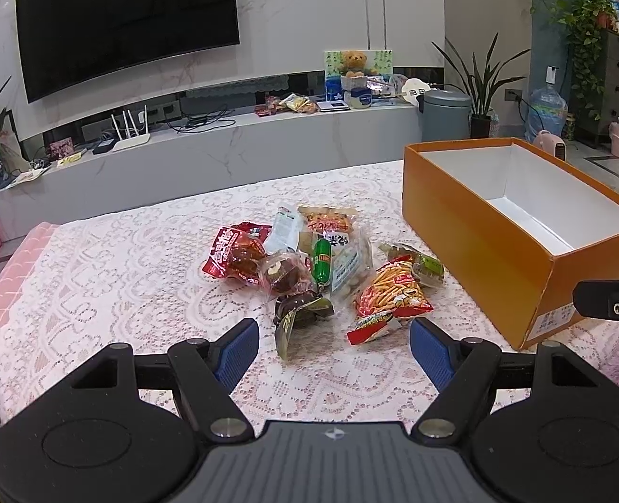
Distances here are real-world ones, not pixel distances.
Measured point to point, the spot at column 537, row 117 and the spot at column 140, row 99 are 8 ft apart.
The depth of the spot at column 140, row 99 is 5 ft.
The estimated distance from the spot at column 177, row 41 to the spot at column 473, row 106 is 5 ft.
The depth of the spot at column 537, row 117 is 6 ft.
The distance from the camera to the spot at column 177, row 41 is 5 ft.
